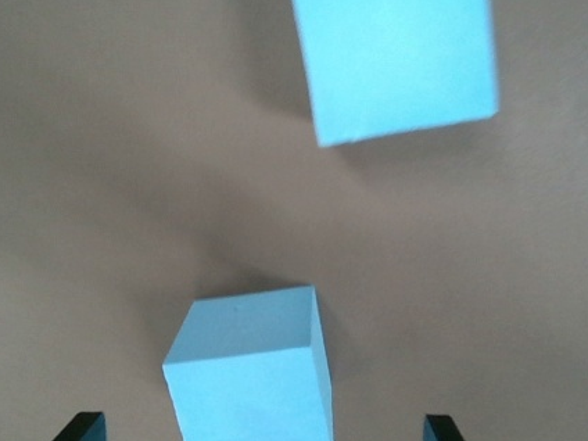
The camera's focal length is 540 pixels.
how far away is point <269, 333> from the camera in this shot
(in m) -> 0.222 m
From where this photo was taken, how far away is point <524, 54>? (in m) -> 0.228 m
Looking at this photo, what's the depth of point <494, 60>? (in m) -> 0.229 m
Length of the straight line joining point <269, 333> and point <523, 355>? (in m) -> 0.137 m
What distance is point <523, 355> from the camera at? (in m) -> 0.269 m
